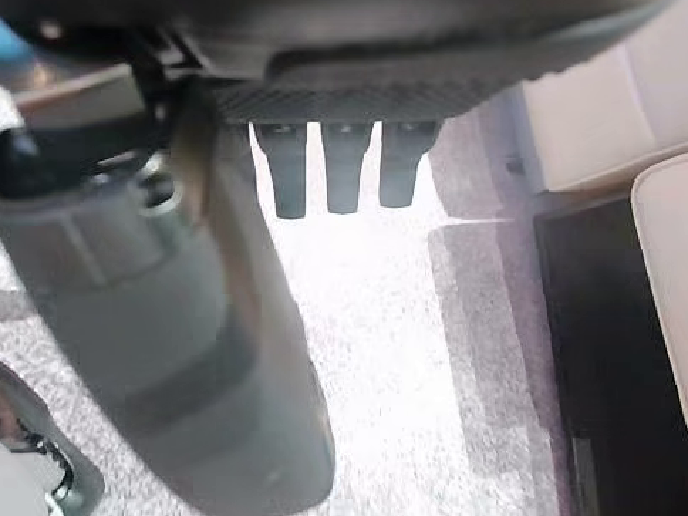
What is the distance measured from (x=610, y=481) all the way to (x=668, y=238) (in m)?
0.339

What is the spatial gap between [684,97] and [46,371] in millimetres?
666

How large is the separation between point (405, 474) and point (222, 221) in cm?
52.7

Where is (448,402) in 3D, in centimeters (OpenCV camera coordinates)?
(13.0, 18.1, 55.6)

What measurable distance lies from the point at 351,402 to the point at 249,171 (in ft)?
1.528

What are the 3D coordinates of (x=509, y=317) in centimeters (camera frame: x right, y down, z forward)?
(23.2, 8.3, 62.6)

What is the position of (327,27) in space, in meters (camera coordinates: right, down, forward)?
(-0.002, -0.027, 0.048)

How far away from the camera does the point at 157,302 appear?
0.192ft

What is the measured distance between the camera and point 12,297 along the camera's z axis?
1.312 ft

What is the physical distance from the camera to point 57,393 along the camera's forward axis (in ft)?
1.320

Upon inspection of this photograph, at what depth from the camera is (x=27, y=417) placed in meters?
0.360

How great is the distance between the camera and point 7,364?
1.282ft

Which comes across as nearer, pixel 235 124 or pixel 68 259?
pixel 68 259

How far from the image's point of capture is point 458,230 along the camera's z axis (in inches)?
24.35

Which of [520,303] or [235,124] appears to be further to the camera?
[520,303]

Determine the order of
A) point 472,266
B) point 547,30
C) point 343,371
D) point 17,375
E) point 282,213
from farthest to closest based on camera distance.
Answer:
point 472,266
point 343,371
point 17,375
point 282,213
point 547,30

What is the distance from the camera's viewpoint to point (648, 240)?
428 millimetres

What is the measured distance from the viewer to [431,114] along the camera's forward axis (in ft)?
0.253

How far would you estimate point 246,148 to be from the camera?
0.077m

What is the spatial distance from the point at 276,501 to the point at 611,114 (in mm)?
529

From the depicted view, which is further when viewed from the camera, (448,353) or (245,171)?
(448,353)

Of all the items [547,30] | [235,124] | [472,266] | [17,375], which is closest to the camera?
[547,30]

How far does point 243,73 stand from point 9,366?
475 millimetres
